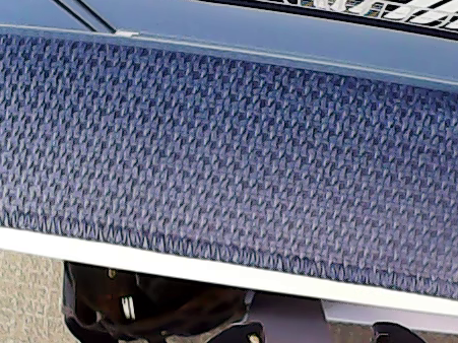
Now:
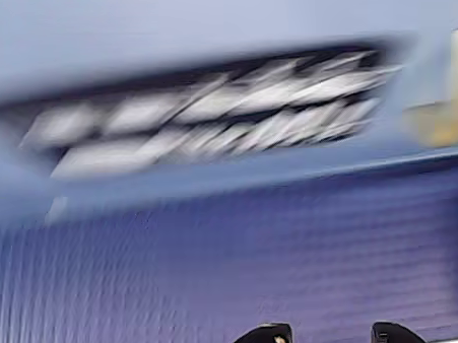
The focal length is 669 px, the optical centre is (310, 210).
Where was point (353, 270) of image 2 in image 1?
[436, 201]
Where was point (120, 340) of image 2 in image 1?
[146, 199]
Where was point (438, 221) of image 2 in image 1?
out of view
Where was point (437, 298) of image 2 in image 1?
out of view
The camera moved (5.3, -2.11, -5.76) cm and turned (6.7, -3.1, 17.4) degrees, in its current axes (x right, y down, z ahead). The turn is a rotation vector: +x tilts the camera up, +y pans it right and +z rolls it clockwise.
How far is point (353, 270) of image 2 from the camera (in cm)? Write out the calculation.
In image 1: (436, 201)
Lens distortion: small
Corrected for the turn = (436, 201) rotated by (-6.7, 3.1, -17.4) degrees = (477, 235)
Disparity in x = 477 - 353 = 124 px
Pixels from centre = 477 - 310 = 167 px
Depth = (focal length * move right - pixels from centre * move ahead) / disparity = (669 * 5.3 - 167 * (-5.76)) / 124 = (3545.7 - (-961.92)) / 124 = 4507.62 / 124 = 36.4 cm
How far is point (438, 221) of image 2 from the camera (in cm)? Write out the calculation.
In image 1: out of view, so can't triangulate
Estimated depth ~ 36.2 cm
